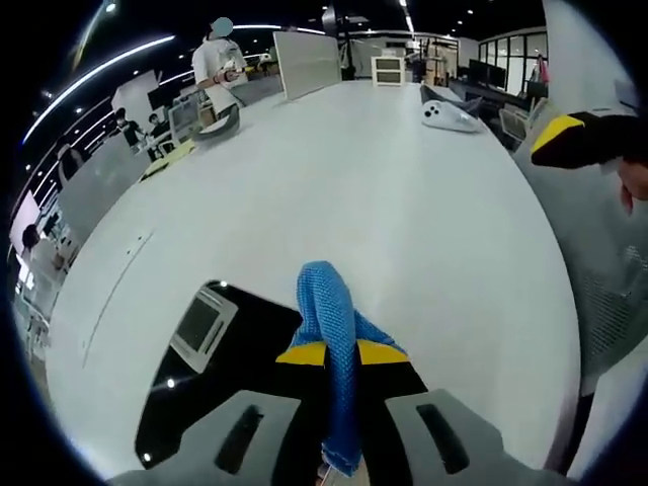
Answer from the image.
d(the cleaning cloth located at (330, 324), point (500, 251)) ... 17.6 cm
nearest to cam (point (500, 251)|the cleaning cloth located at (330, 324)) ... the cleaning cloth located at (330, 324)
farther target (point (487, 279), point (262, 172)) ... point (262, 172)
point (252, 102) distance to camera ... 108.0 cm
